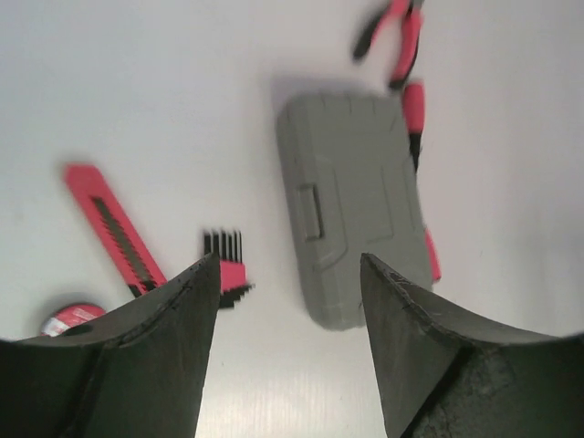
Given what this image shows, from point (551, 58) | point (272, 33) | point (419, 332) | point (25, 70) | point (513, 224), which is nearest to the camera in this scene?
point (419, 332)

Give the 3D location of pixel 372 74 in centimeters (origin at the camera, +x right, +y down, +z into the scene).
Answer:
(8.5, -15.8, 38.4)

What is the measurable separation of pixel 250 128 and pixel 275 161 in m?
0.036

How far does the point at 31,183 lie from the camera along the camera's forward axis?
23.8cm

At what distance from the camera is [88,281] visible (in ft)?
0.806

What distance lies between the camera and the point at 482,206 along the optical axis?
44.1 centimetres

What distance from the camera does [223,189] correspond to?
0.973 ft

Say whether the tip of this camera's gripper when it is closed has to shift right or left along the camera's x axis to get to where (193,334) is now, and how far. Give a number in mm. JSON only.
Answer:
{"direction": "left", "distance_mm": 29}

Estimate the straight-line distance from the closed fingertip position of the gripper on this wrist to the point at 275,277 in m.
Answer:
0.163

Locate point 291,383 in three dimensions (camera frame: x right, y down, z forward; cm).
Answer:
(-0.3, 14.1, 30.5)

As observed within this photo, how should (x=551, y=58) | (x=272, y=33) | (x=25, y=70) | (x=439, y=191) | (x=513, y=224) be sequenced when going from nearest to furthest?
1. (x=25, y=70)
2. (x=272, y=33)
3. (x=439, y=191)
4. (x=513, y=224)
5. (x=551, y=58)

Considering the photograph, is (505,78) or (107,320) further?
(505,78)

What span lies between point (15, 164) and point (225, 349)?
0.652ft

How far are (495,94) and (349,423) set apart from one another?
45.0cm

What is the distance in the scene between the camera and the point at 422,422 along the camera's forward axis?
0.082 meters

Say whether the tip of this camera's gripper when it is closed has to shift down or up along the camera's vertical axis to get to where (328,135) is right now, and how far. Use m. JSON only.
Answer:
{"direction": "up", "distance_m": 0.088}

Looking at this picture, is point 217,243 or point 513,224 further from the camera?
point 513,224

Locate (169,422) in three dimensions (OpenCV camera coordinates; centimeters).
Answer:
(-3.2, 5.2, 9.0)

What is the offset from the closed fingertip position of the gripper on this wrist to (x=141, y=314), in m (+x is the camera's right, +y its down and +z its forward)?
(-0.035, 0.004, -0.063)

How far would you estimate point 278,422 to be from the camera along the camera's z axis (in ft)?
0.970

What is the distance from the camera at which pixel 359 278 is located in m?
0.290

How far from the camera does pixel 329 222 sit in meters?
0.284

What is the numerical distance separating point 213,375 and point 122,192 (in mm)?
156

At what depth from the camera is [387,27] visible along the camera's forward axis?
1.318ft

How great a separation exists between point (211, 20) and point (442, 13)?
0.310 m

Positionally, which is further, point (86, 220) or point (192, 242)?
point (192, 242)

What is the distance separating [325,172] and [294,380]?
7.06 inches
